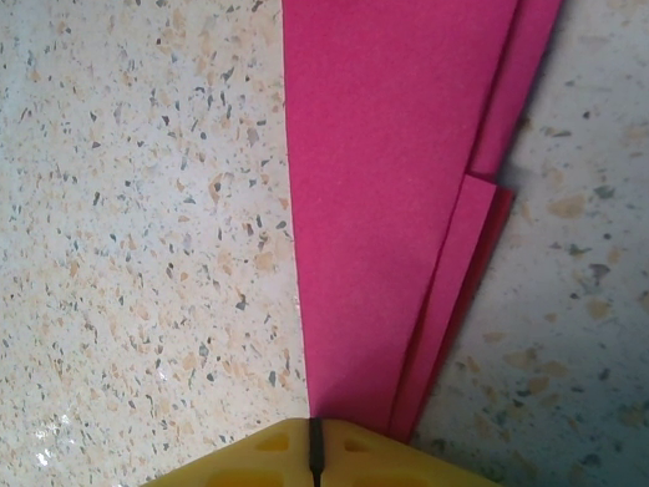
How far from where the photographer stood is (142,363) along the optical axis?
0.412 feet

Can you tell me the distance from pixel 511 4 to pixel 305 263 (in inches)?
2.02

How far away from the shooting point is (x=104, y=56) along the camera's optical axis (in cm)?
12.7

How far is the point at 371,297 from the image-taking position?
83mm

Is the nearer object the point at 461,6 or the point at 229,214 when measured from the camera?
the point at 461,6

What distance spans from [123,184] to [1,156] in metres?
0.07

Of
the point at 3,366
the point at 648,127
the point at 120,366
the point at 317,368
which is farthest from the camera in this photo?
the point at 3,366

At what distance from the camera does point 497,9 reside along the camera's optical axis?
0.07 m

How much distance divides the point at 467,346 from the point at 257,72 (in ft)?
0.21

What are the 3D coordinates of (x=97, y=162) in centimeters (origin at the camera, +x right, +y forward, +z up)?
(-6.2, 13.2, 2.2)

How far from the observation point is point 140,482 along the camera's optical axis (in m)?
0.13

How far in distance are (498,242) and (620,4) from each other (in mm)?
34

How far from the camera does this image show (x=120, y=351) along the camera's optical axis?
0.13 meters

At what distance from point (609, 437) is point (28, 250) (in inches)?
6.57

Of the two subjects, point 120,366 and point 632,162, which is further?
point 120,366

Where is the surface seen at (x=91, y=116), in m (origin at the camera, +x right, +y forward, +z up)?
(-0.063, 0.132, 0.035)

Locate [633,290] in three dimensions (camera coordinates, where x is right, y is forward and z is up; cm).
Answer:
(4.1, 6.4, -0.6)

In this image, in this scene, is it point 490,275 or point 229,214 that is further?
point 229,214

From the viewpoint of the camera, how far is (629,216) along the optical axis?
0.06m

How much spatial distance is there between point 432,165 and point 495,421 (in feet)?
0.13

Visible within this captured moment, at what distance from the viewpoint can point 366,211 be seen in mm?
82

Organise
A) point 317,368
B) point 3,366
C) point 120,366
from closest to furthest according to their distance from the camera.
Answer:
point 317,368 → point 120,366 → point 3,366

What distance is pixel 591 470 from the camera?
6.8cm
